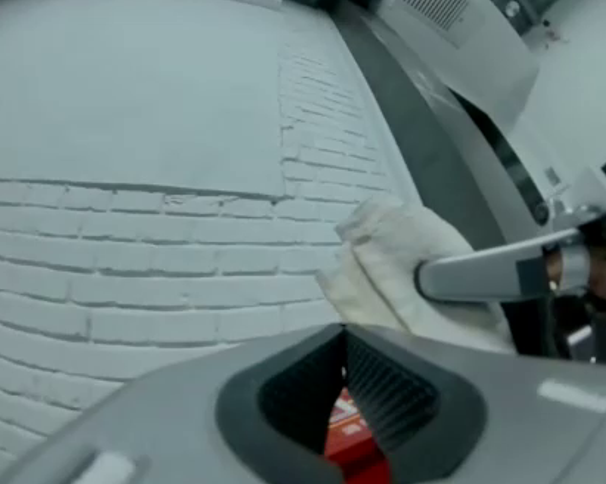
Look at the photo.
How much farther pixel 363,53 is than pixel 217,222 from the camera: 46.0 cm.
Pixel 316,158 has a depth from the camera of 62.4 cm.
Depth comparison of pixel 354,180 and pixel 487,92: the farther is pixel 487,92.
